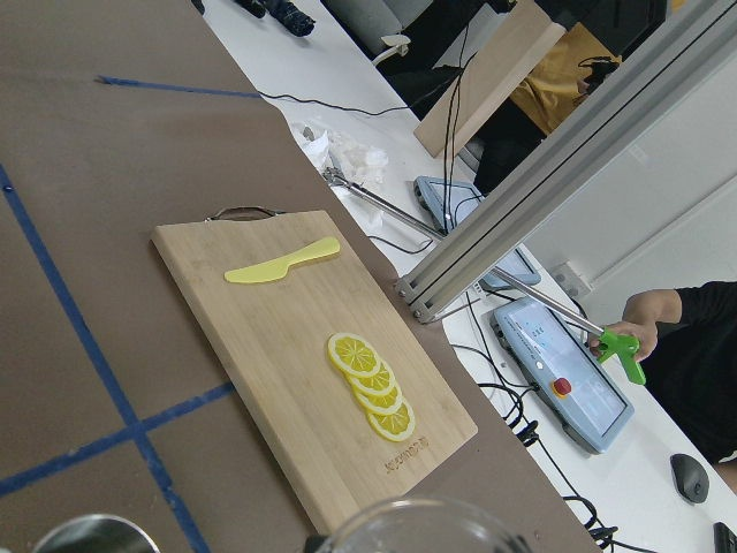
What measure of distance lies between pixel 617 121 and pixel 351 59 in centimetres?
106.3

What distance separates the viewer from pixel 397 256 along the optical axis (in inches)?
37.84

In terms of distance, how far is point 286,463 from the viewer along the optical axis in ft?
1.449

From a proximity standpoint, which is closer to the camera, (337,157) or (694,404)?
(337,157)

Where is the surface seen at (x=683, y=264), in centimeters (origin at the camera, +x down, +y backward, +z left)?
(-4.3, -224.2, -132.2)

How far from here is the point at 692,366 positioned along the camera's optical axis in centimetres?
138.4

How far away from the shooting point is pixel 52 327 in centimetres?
40.8

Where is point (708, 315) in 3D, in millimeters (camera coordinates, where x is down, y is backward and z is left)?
(105, -1383, -882)

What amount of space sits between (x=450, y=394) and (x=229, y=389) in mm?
260

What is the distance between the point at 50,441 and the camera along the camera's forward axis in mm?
360

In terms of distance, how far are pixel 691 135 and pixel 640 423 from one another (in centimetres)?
151.3

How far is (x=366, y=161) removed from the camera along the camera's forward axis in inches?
41.38

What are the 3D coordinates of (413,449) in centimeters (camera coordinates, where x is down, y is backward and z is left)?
(17.2, -52.4, -4.3)

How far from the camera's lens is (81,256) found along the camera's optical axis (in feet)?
1.514

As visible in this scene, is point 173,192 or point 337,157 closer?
point 173,192

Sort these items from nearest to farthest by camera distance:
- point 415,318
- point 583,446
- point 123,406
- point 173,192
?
point 123,406
point 173,192
point 415,318
point 583,446

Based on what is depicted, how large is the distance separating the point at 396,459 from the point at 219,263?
0.839 feet

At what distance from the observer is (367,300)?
627mm

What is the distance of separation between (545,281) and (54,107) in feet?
3.395

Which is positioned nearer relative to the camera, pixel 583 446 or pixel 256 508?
pixel 256 508

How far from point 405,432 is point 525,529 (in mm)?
179

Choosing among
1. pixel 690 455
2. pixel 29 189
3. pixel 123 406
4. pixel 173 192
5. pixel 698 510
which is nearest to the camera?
pixel 123 406

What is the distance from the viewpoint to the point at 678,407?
4.609 ft
